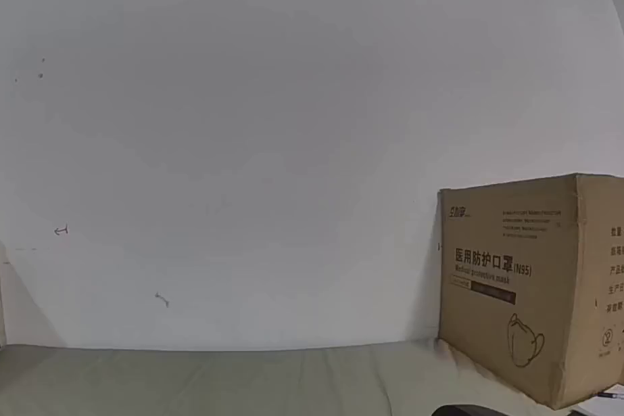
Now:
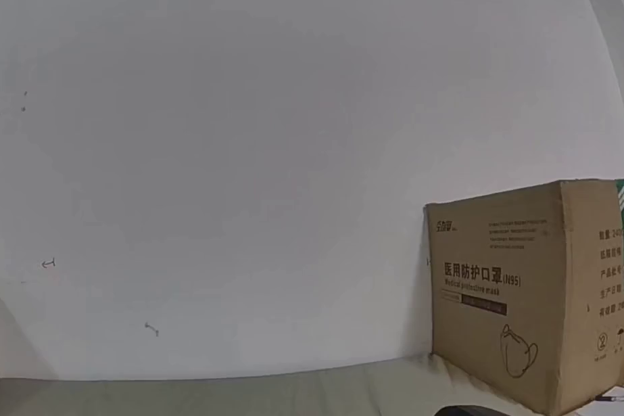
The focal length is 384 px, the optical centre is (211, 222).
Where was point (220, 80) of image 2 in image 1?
[241, 54]
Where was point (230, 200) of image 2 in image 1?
[246, 174]
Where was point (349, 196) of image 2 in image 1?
[364, 176]
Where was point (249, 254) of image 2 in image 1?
[262, 229]
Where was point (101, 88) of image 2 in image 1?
[120, 57]
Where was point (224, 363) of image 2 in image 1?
[232, 337]
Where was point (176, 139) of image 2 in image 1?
[194, 111]
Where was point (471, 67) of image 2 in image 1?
[491, 57]
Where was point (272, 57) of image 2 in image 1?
[294, 34]
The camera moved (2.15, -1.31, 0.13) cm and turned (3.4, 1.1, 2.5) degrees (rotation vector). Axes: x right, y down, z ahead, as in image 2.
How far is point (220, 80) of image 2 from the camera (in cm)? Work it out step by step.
Same point in image 1: (241, 54)
Lens distortion: too large to triangulate
Estimated depth ≈ 118.0 cm
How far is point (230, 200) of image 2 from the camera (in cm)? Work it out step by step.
Same point in image 1: (246, 174)
Lens distortion: small
Corrected for the turn = (246, 174) rotated by (-3.4, -1.1, -2.5) degrees = (237, 196)
Shift in x = 237 - 230 = 7 px, too small to triangulate
Estimated depth ≈ 116.2 cm
